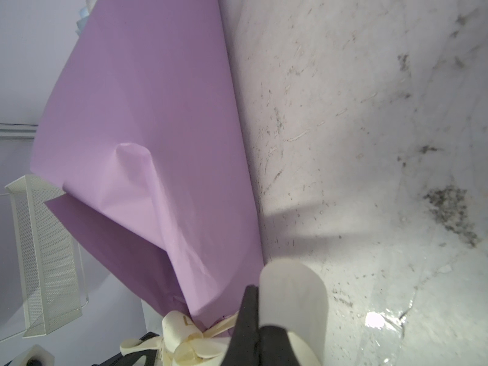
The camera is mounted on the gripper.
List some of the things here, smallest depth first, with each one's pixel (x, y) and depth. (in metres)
1. purple paper sheet: [140, 125], 0.128 m
2. white mesh basket: [49, 280], 0.448 m

